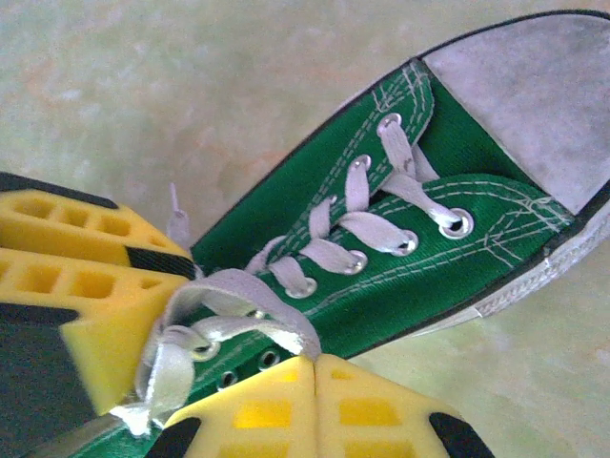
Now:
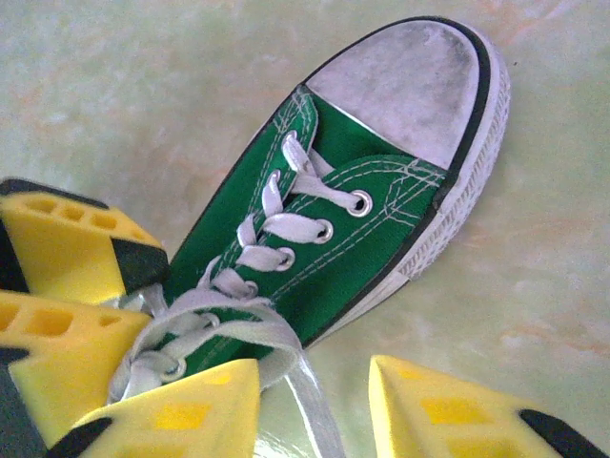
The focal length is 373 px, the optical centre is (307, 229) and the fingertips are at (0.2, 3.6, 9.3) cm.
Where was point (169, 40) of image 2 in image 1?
[195, 9]
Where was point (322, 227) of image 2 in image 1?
[406, 239]
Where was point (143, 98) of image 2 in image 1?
[168, 75]
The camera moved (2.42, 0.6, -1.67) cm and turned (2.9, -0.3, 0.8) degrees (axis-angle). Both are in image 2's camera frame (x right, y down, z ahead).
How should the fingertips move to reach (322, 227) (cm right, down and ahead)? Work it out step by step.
Same point in image 1: (406, 239)
Lens distortion: small
With the camera's turn undone = (406, 239) rotated by (-2.9, 0.3, -0.8) degrees = (409, 257)
Disparity in x = 409 - 322 = 87 px
Pixels from centre = 409 - 307 = 102 px
Depth = (focal length × move right - pixels from centre × move ahead) / disparity = (373 × 2.42 - 102 × (-1.67)) / 87 = (902.66 - (-170.34)) / 87 = 1073 / 87 = 12.3 cm
Right of the camera = (x - centre x) × depth / focal length = (322 - 307) × 12.3 / 373 = 0.5 cm
Down from the camera = (y - centre y) × depth / focal length = (227 - 229) × 12.3 / 373 = -0.1 cm
From the fingertips = (right, down, depth) - fingertips = (0.5, -0.1, 12.3) - (0.2, 3.6, 9.3) = (0.3, -3.7, 3.0) cm
Would the fingertips close on that exact spot? no
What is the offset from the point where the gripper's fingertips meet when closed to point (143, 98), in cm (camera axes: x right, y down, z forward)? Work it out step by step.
Same point in image 1: (168, 75)
Lens distortion: small
With the camera's turn undone = (168, 75) rotated by (-2.9, 0.3, -0.8) degrees = (171, 99)
Disparity in x = 171 - 143 = 28 px
Pixels from centre = 171 - 307 = -136 px
Depth = (focal length × move right - pixels from centre × move ahead) / disparity = (373 × 2.42 - (-136) × (-1.67)) / 28 = (902.66 - 227.12) / 28 = 675.54 / 28 = 24.1 cm
Right of the camera = (x - centre x) × depth / focal length = (143 - 307) × 24.1 / 373 = -10.6 cm
Down from the camera = (y - centre y) × depth / focal length = (98 - 229) × 24.1 / 373 = -8.5 cm
From the fingertips = (right, down, depth) - fingertips = (-10.6, -8.5, 24.1) - (0.2, 3.6, 9.3) = (-10.8, -12.1, 14.8) cm
Would the fingertips close on that exact spot? no
